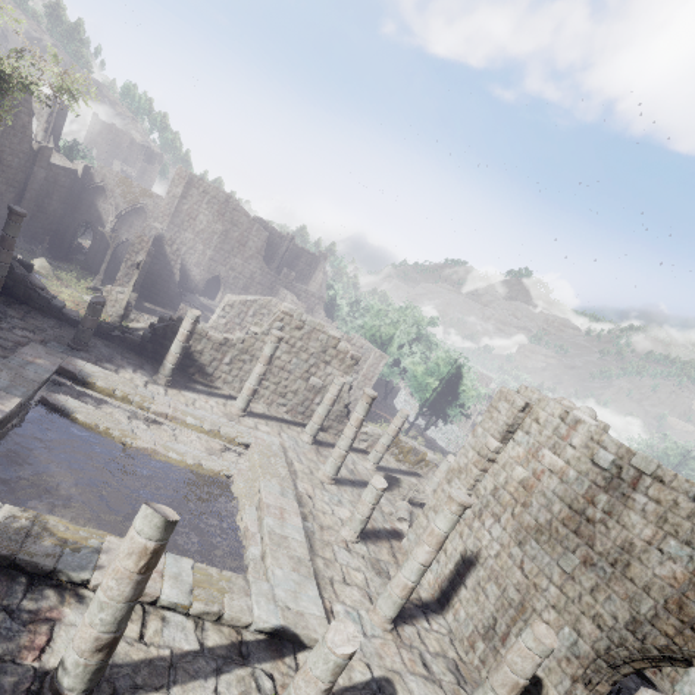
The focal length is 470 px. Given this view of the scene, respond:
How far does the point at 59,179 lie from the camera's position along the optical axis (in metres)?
42.3

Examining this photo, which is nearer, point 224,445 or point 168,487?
point 168,487

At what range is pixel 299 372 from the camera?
905 inches

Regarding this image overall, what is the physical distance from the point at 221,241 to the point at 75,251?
733 inches

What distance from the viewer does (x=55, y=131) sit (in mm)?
44761

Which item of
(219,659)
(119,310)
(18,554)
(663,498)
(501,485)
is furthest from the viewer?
(119,310)

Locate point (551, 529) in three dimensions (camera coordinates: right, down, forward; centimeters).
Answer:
(514, 468, 1212)

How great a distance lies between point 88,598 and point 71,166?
4794cm

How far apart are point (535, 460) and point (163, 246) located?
35.7 m

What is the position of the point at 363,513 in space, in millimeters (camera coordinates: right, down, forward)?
(478, 5266, 14476)

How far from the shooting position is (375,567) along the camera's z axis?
13.9 metres

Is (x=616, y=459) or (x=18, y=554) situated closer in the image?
(x=18, y=554)

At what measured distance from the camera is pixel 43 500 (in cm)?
943

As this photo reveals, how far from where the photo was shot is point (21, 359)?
1367cm

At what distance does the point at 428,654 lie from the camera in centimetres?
1140

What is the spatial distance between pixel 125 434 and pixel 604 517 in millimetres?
13320

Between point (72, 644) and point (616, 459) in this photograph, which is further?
point (616, 459)

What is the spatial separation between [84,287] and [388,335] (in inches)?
1091

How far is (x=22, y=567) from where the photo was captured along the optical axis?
7221 millimetres

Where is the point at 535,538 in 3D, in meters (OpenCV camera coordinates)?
(4.85, 5.03, 12.36)

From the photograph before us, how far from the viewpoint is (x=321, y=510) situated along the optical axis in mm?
15447

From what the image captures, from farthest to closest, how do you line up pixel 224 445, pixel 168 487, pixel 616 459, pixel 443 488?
pixel 224 445
pixel 443 488
pixel 168 487
pixel 616 459

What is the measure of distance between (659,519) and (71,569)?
38.3 ft
